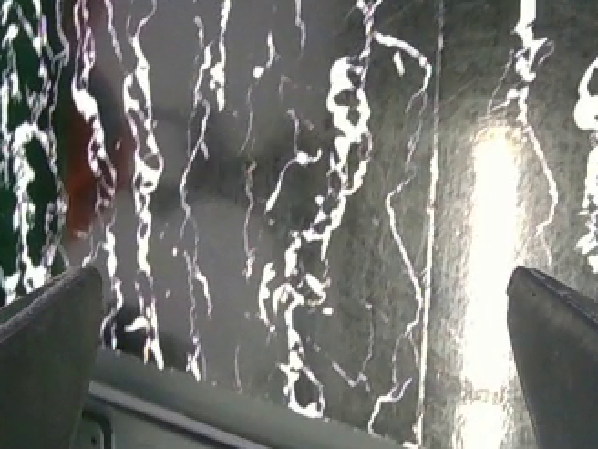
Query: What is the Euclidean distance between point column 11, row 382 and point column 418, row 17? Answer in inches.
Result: Just about 11.4 inches.
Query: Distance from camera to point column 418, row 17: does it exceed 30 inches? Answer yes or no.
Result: No
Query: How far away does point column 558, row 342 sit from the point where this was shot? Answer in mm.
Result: The depth is 123 millimetres.
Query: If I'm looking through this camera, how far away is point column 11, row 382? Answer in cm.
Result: Point column 11, row 382 sits about 10.8 centimetres away.
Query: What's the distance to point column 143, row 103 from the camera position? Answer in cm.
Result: Somewhere near 46.8 centimetres.
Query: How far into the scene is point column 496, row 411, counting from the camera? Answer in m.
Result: Approximately 0.349 metres.
